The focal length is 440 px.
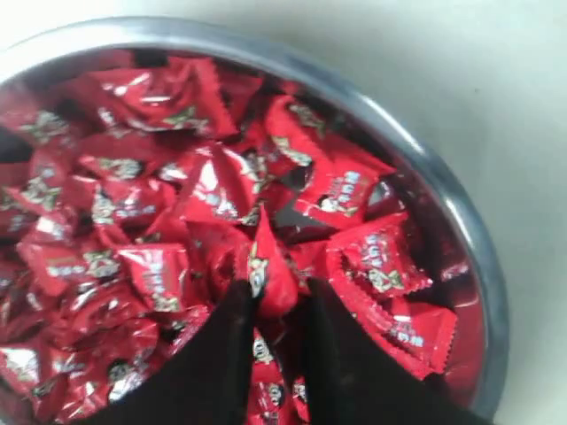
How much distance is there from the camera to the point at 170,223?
0.171 meters

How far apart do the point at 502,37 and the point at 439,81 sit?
23 millimetres

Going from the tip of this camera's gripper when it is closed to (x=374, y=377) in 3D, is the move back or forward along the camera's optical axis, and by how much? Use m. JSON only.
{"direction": "back", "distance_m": 0.048}

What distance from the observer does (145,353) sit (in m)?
0.185

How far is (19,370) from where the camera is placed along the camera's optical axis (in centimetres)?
19.6

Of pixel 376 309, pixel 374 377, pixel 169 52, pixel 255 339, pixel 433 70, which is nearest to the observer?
pixel 374 377

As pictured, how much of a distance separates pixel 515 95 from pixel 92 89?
14.0cm

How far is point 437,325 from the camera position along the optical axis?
0.167 m

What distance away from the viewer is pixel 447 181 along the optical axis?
12.7 centimetres

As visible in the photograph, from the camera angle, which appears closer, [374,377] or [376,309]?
[374,377]

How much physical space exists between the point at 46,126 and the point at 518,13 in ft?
0.512

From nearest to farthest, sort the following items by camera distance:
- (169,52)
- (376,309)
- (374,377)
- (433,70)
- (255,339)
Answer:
1. (374,377)
2. (255,339)
3. (169,52)
4. (433,70)
5. (376,309)

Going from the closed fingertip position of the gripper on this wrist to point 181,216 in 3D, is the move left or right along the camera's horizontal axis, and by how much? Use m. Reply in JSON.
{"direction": "left", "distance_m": 0.037}

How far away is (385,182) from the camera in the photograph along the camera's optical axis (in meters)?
0.155

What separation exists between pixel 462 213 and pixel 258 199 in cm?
6.8

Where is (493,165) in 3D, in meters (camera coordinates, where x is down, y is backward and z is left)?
(-0.010, -0.160, -0.077)

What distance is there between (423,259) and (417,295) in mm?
16

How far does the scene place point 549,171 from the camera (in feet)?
0.519

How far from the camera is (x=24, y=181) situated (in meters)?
0.174

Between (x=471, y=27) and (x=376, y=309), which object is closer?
(x=471, y=27)

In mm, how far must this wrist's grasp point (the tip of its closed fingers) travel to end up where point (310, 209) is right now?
51

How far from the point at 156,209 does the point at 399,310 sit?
10.4 centimetres

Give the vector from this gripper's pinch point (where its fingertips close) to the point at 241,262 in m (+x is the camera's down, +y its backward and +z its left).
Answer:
(-0.005, -0.052, 0.015)

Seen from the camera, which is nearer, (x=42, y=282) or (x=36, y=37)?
(x=36, y=37)

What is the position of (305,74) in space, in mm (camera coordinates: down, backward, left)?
(-33, -122, -7)

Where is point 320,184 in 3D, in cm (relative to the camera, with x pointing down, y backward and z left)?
(-0.3, -15.3, -1.4)

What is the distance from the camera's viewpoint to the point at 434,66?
0.150m
